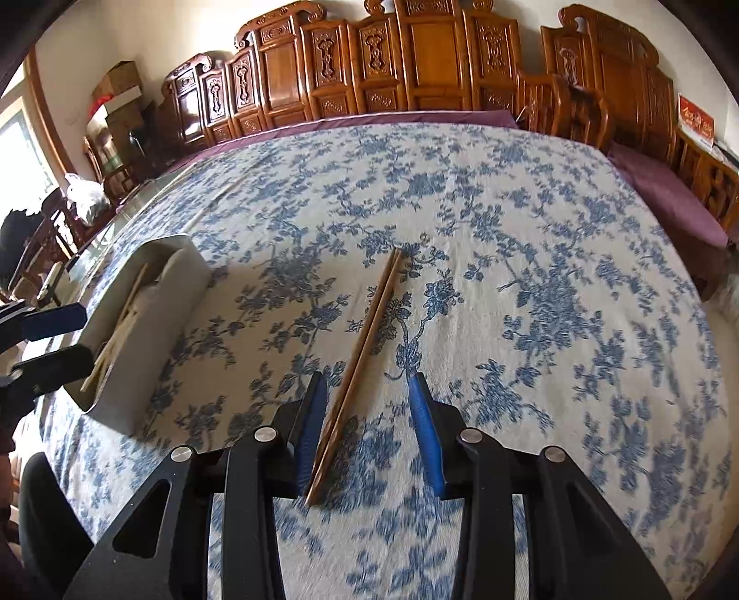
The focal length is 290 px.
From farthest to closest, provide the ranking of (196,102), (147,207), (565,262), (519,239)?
(196,102)
(147,207)
(519,239)
(565,262)

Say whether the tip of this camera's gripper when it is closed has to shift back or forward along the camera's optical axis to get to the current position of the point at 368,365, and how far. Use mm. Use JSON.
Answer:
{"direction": "forward", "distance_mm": 56}

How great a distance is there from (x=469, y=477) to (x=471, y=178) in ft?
1.12

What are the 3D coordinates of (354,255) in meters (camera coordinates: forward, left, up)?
(0.253, 0.013, 0.050)

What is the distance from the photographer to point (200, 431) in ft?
0.56

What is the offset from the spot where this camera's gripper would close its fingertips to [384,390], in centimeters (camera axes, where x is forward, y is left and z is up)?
(4.4, -0.9, -1.3)

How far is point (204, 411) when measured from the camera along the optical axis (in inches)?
7.08

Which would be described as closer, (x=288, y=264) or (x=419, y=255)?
(x=419, y=255)

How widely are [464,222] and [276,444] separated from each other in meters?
0.26

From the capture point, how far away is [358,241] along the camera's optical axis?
0.867 feet

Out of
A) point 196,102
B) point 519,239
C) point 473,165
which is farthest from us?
point 196,102

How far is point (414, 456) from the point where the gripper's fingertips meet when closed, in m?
0.05

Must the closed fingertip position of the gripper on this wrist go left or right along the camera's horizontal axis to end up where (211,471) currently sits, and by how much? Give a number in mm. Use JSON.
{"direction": "left", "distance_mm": 46}

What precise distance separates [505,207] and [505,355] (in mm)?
180

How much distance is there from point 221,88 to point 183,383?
1.64 metres

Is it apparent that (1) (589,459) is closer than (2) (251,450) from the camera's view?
No

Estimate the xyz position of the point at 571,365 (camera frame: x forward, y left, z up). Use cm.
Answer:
(15.5, -13.9, -3.7)

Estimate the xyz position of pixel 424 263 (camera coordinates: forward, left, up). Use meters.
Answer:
(0.233, -0.047, 0.040)

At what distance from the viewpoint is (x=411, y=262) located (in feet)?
0.78

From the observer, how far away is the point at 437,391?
0.17m

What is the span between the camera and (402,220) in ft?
0.90

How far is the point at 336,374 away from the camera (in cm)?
18.4

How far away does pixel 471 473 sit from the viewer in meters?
0.07

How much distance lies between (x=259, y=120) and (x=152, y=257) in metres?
1.26

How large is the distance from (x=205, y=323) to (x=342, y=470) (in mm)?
181

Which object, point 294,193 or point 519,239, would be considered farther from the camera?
point 294,193

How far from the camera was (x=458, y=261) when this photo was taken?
22.8cm
